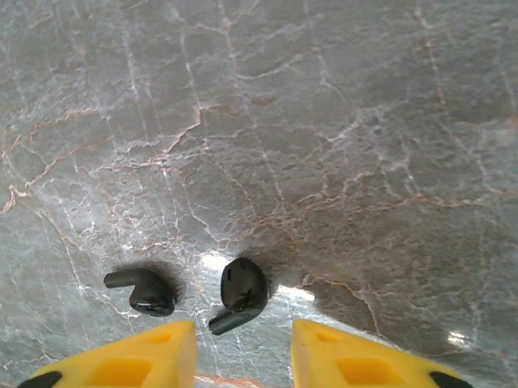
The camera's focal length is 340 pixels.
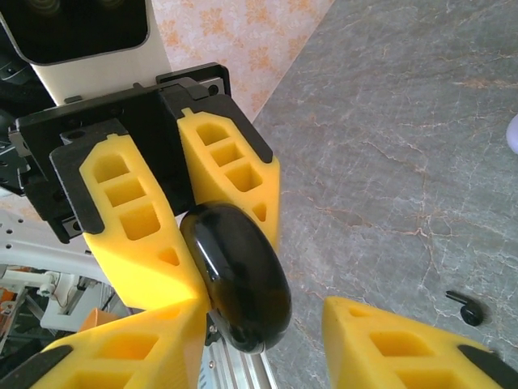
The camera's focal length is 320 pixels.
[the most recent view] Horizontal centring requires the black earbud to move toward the left.
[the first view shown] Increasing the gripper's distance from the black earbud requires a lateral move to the right.
